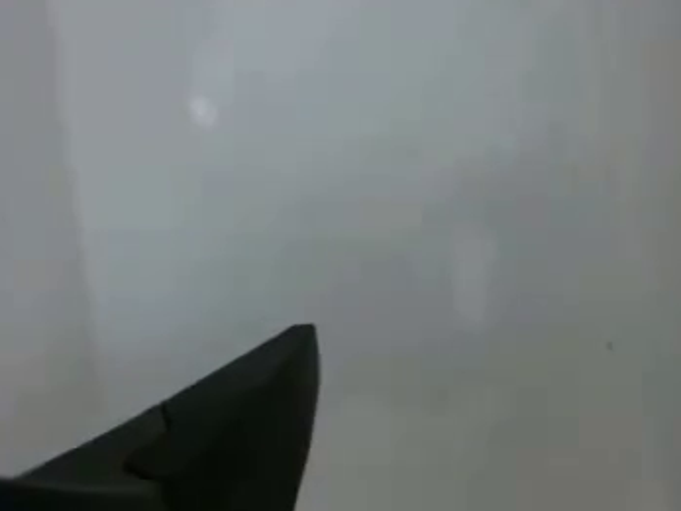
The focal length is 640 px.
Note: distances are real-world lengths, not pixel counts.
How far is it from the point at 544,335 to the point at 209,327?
113 mm

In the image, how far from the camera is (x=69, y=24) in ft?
0.642

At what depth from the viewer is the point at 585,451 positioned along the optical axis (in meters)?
0.220

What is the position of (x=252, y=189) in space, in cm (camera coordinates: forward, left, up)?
(20.4, 2.7, 2.1)

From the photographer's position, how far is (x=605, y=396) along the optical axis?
0.221m

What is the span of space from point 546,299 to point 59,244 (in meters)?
0.156

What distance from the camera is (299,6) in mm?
203

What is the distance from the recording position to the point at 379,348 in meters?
0.210

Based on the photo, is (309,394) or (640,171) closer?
(309,394)

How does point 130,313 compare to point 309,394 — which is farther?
point 130,313

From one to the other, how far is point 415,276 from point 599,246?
69 millimetres

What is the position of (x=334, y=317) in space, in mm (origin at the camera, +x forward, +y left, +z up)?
(208, 1, -20)

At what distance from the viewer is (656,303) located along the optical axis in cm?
22.2

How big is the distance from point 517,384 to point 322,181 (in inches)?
3.79

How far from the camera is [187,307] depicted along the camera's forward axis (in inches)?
8.02

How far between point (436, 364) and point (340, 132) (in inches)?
3.26

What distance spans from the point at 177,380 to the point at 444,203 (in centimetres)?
10.2

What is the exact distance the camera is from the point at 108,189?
0.651 feet

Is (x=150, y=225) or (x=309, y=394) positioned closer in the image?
(x=309, y=394)

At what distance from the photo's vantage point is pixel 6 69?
0.643 ft

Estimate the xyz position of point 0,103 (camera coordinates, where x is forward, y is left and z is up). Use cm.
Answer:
(19.6, 9.7, 4.4)
